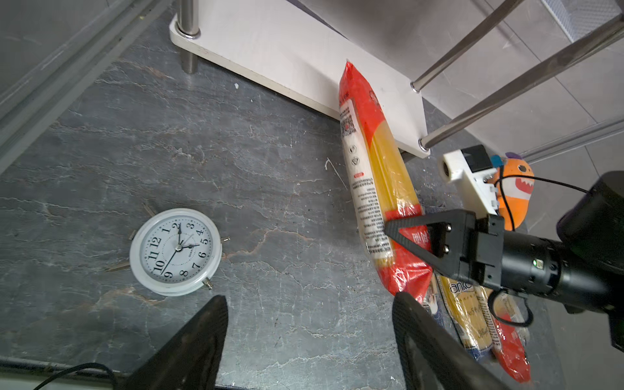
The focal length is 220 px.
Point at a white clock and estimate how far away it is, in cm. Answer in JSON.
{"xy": [176, 249], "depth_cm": 22.8}
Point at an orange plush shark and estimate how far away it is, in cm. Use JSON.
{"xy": [516, 186], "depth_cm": 60.4}
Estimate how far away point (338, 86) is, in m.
0.401
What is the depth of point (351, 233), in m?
0.388
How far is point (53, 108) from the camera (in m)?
0.254
